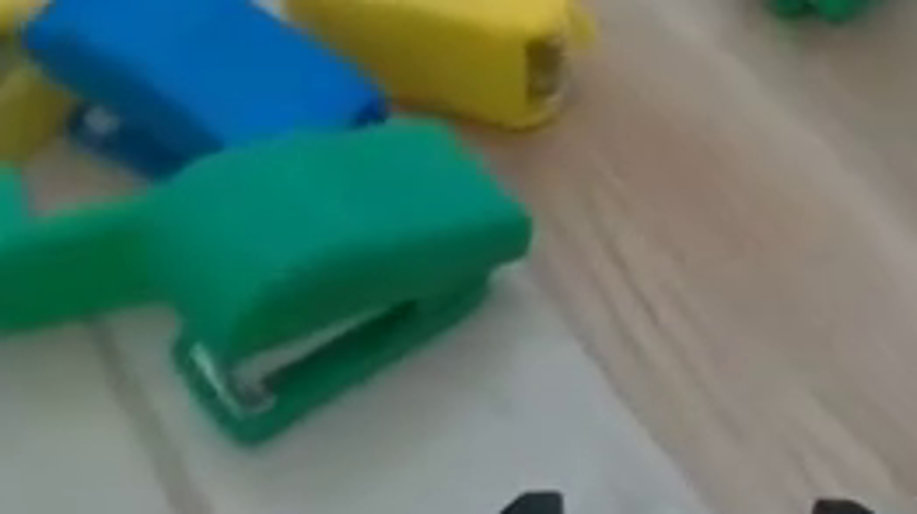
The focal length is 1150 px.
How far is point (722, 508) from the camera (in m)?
0.12
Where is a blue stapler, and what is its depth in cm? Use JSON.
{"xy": [204, 78], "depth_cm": 12.4}
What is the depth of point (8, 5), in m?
0.13
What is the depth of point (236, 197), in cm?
10.8
